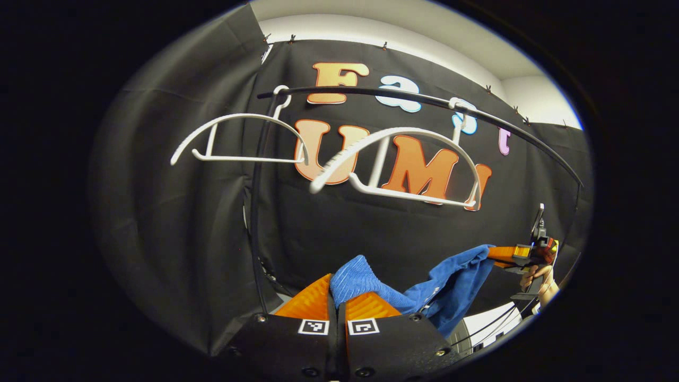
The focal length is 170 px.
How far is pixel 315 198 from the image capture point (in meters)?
0.793

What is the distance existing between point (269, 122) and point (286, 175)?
19.61 inches

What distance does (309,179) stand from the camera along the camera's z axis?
75.9 centimetres

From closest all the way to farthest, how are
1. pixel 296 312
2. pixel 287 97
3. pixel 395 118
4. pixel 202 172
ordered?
pixel 296 312, pixel 287 97, pixel 202 172, pixel 395 118

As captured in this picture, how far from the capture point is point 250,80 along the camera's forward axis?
1.926 feet

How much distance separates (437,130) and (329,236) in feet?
2.626

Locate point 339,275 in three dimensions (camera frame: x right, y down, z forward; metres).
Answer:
(0.001, 0.071, 0.118)

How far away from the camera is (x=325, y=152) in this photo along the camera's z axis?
0.709 meters

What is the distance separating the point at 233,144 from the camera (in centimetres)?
64.4

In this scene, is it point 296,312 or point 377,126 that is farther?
point 377,126

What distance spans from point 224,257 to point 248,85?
3.229 ft

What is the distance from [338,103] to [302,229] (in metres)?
0.724

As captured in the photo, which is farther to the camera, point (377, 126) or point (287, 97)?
point (377, 126)

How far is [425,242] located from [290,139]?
0.886m

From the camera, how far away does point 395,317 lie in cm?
6.3

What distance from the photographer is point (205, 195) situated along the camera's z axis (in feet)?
1.748

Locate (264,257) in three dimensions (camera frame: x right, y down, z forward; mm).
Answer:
(-479, 464, 951)

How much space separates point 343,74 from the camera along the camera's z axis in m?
0.611

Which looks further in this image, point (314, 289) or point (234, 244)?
point (234, 244)

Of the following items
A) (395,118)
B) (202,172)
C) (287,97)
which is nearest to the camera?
(287,97)

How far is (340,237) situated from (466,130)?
0.906m

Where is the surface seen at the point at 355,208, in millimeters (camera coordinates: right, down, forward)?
(77, 76, 777)

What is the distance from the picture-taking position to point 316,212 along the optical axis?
814 millimetres
